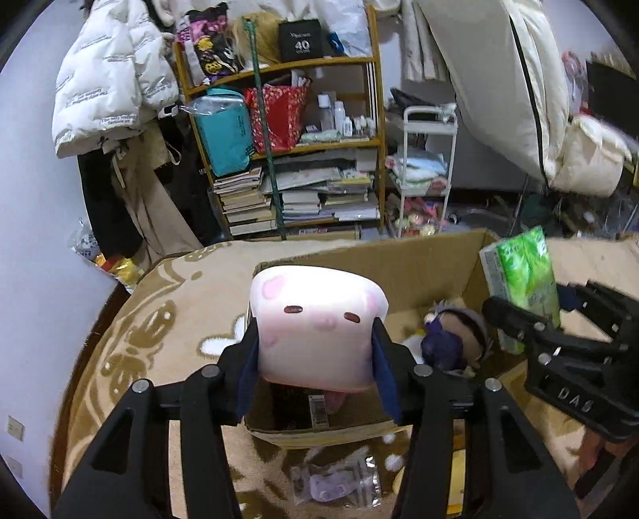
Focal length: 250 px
- At what distance from the camera does pixel [177, 417] appear, in millimetres? Number only.
= 62
- Point to the dark-haired doll.
= [451, 339]
- How far from the camera would you say the open cardboard box at [419, 260] is, in millimetres? Number only.
= 231
- Depth ordering question: pixel [321, 49] in front of pixel [358, 439] relative to the camera? Yes or no?
= No.
- Point to the white trolley, then give the depth in millimetres.
= [427, 172], 749 millimeters
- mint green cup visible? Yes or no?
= No.
